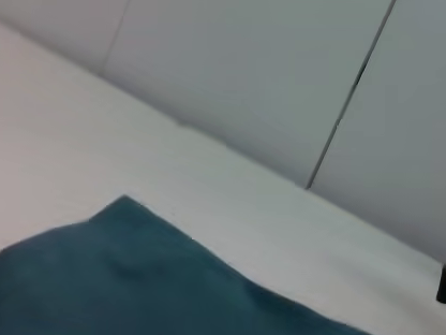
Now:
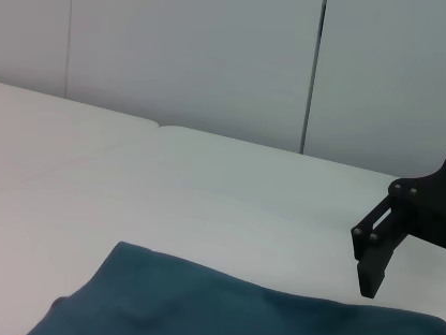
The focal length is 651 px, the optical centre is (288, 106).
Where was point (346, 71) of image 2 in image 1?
[372, 123]
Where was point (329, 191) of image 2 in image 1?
[325, 229]
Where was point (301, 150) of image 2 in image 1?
[310, 185]
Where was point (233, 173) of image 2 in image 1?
[238, 185]
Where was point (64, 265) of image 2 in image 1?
[62, 212]
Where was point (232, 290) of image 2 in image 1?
[217, 270]
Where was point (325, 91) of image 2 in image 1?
[346, 137]
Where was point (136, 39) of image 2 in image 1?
[183, 39]
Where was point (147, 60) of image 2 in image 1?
[187, 62]
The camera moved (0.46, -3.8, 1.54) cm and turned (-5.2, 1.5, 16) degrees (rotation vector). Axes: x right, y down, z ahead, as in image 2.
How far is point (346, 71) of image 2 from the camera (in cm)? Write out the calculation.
In image 1: (372, 123)
Lens distortion: small
Without the rotation = (372, 123) rotated by (5.2, -1.5, -16) degrees = (348, 43)
Disparity in y = 43 - 71 = -28 px
Pixels from centre = 43 - 106 = -63 px
Depth = (focal length * move down - pixels from centre * move ahead) / disparity = (651 * (-3.8) - (-63) * 1.54) / (-28) = (-2473.8 - (-97.02)) / (-28) = -2376.78 / (-28) = 84.9 cm
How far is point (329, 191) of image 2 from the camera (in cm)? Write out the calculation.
In image 1: (325, 229)
Lens distortion: small
Without the rotation = (325, 229) rotated by (5.2, -1.5, -16) degrees = (332, 157)
Disparity in y = 157 - 191 = -34 px
Pixels from centre = 157 - 106 = 51 px
Depth = (focal length * move down - pixels from centre * move ahead) / disparity = (651 * (-3.8) - 51 * 1.54) / (-34) = (-2473.8 - 78.54) / (-34) = -2552.34 / (-34) = 75.1 cm
